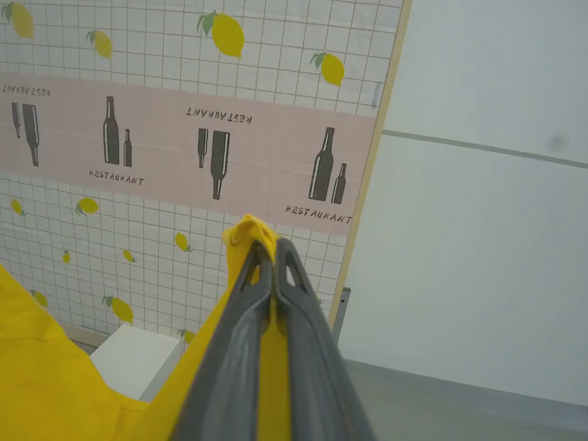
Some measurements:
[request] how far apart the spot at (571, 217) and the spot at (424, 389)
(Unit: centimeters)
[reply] 73.1 cm
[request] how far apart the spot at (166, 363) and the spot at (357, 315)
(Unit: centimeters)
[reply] 64.1 cm
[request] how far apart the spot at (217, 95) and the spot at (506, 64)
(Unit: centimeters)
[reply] 75.1 cm
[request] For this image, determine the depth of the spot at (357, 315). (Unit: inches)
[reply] I'd say 42.4 in.
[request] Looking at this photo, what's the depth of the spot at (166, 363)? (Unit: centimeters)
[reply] The depth is 87.1 cm.
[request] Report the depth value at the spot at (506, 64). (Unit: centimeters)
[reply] About 81.6 cm from the camera.
